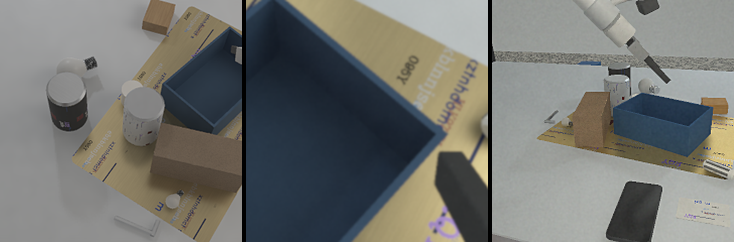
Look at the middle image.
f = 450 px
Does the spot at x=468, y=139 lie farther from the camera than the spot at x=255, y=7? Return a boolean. true
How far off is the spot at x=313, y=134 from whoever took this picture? The z-distance from the camera to the spot at x=313, y=134 is 0.312 meters.
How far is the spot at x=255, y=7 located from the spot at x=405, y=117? The spot at x=405, y=117 lies at a distance from the spot at x=255, y=7 of about 0.109 meters.
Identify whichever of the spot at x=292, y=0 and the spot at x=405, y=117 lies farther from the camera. Between the spot at x=292, y=0 and the spot at x=405, y=117, the one lying at greater depth is the spot at x=292, y=0.
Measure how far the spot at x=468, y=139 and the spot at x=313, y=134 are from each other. The distance of the spot at x=468, y=139 from the spot at x=313, y=134 is about 0.107 meters.
